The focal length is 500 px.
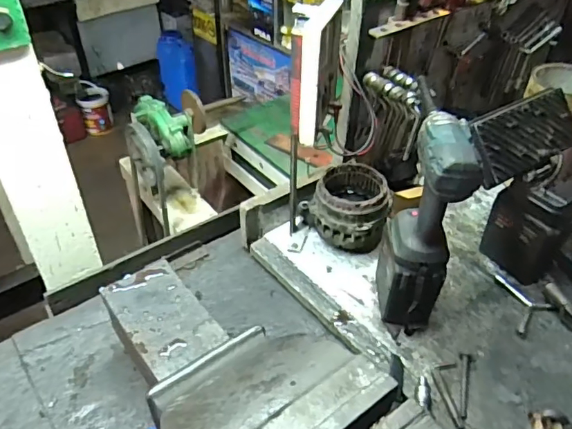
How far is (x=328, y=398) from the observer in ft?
1.47

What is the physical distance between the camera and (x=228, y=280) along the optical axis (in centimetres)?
93.2

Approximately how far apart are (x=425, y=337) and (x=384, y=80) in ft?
1.41

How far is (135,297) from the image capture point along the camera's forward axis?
688 mm

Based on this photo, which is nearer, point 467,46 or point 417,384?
point 417,384

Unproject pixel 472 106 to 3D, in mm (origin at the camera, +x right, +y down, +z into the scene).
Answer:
(440, -254, 1193)

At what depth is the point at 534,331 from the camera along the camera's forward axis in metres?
0.81

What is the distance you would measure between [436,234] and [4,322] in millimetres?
923

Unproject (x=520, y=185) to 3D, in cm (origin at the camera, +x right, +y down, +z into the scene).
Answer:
(37.6, -4.7, 80.9)

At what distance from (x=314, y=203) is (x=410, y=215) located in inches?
8.72

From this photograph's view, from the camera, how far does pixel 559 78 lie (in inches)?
39.86

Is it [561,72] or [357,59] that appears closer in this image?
[357,59]

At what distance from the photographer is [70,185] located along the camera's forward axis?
0.88 metres

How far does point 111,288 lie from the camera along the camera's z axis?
0.71 m

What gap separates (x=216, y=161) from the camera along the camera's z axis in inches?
74.43

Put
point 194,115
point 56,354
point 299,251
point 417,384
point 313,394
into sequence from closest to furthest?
point 313,394 < point 417,384 < point 56,354 < point 299,251 < point 194,115

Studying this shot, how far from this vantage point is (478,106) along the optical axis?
1181 millimetres

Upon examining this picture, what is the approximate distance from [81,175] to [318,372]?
7.801 ft

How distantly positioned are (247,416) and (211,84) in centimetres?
187.1

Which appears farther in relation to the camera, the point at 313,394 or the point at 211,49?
the point at 211,49

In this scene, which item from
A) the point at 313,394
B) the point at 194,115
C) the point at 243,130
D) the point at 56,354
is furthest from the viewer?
the point at 243,130

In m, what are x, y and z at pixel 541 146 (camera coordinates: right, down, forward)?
(0.401, -0.107, 0.792)

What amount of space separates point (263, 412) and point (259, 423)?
12 mm
